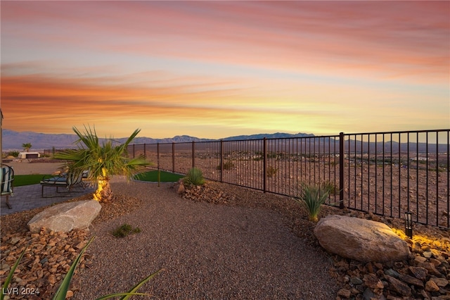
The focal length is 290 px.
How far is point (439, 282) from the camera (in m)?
3.43
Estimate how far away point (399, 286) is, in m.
3.42
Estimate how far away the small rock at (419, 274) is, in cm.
357.8
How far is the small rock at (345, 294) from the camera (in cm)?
349.4
